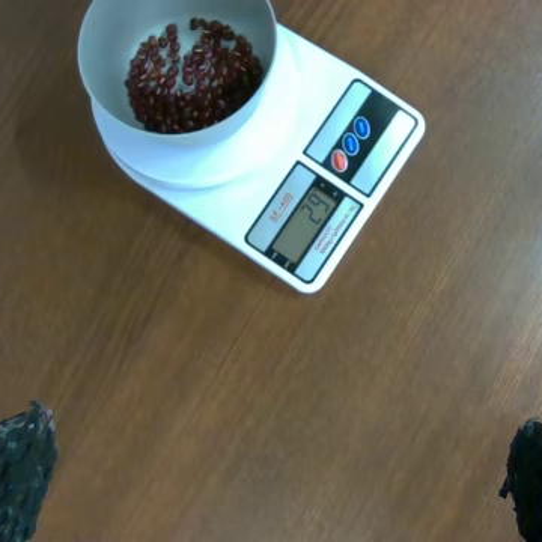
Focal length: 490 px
Question: How far past the fingertips, in the pointing direction, is the scale at <280, 187>? Reply in plain English.
Answer: Roughly 25.6 cm ahead of the tips.

Question: Sideways distance, fingertips to the display at <316, 205>? Reply in plain English.
Answer: Probably 1.8 cm right.

Question: What's the remaining forward stroke to the display at <316, 205>? Reply in plain English.
Answer: Something like 25.1 cm.

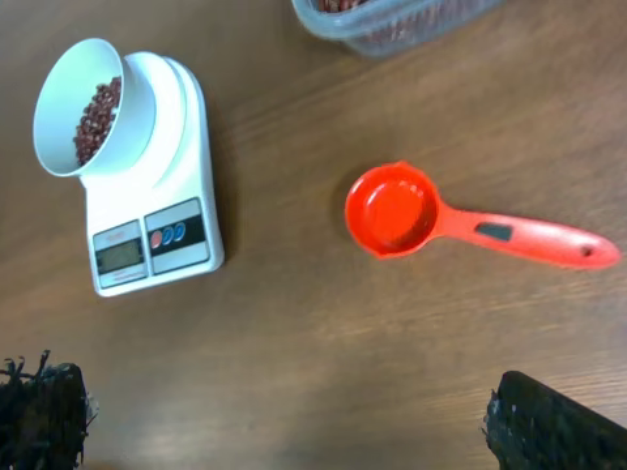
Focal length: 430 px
Question: How far past the fingertips, in the pointing direction, is the bowl at <90, 64>? Reply in plain English.
Answer: Roughly 34.0 cm ahead of the tips.

Question: Sideways distance, fingertips to the scale at <150, 206>? Reply in plain English.
Answer: Probably 13.2 cm left.

Question: What's the remaining forward stroke to the red scoop at <397, 214>? Reply in plain English.
Answer: Something like 19.1 cm.

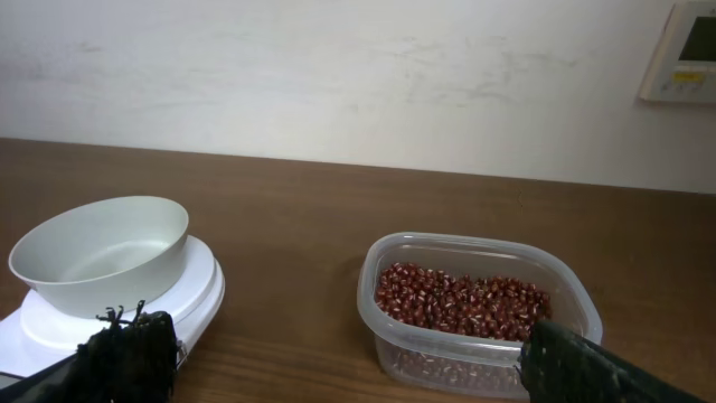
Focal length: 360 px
Question: How far past the fingertips, in the pointing direction, is the scale at <43, 334>? Reply in plain English.
Answer: Roughly 12.5 cm ahead of the tips.

Question: Sideways distance, fingertips to the scale at <43, 334>? Reply in plain English.
Answer: Probably 22.8 cm left.

